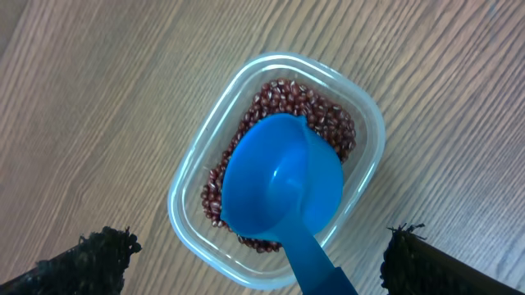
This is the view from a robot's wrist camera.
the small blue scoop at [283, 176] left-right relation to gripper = right
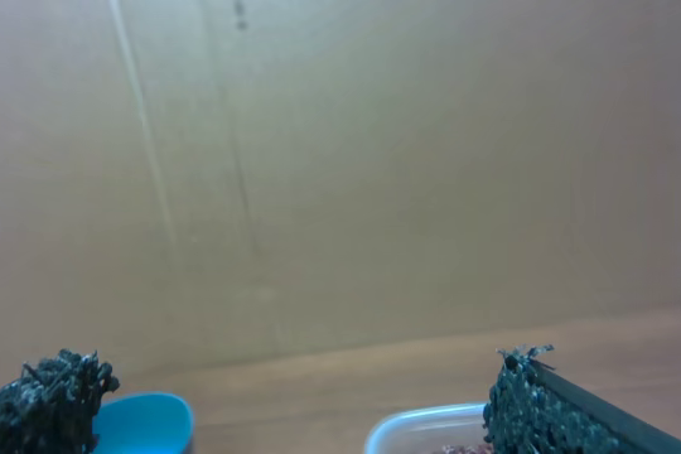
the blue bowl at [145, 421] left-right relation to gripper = left
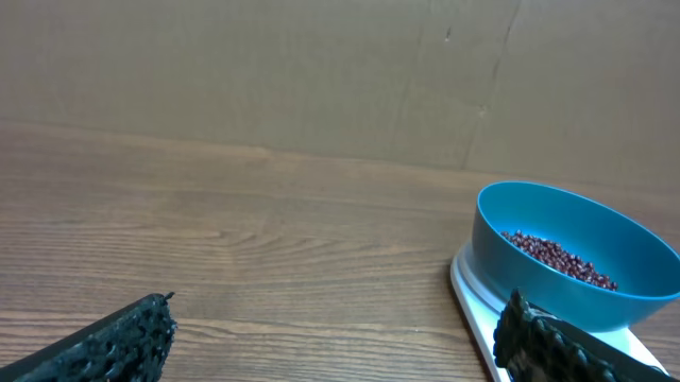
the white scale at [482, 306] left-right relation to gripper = right
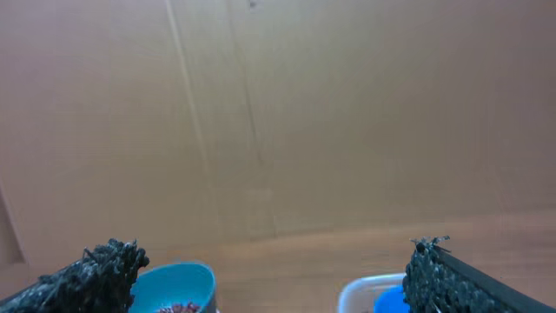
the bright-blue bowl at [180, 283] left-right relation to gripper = left
